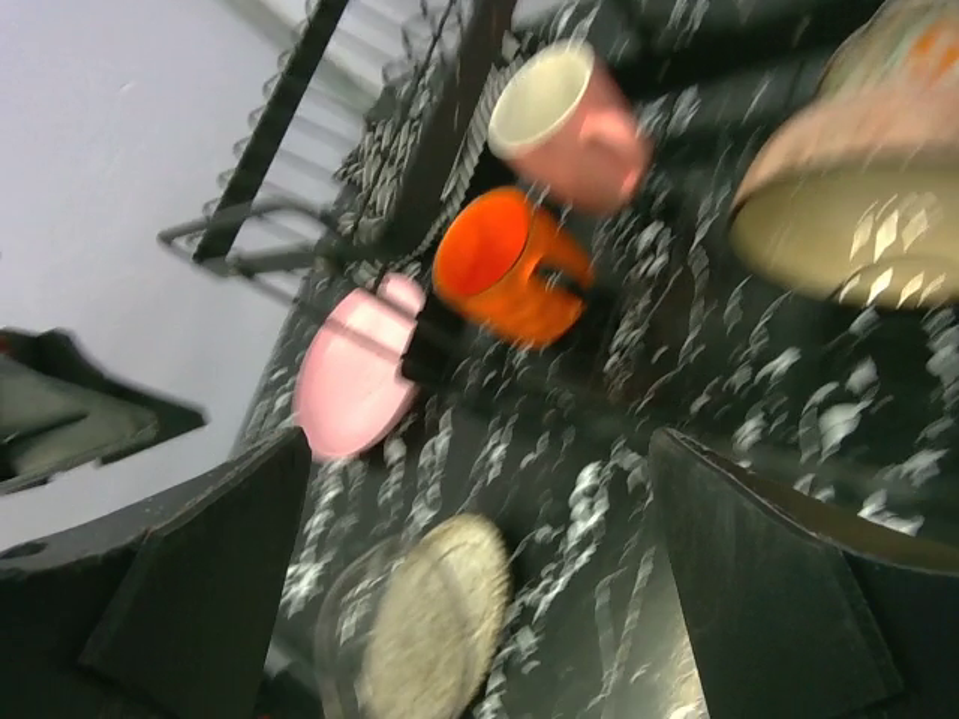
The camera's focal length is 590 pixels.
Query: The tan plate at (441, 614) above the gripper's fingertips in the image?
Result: No.
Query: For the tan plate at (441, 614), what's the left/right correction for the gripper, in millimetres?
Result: 31 millimetres to the left to line up with the tan plate at (441, 614).
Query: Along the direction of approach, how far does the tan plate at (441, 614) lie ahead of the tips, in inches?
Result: Looks like 2.3 inches.
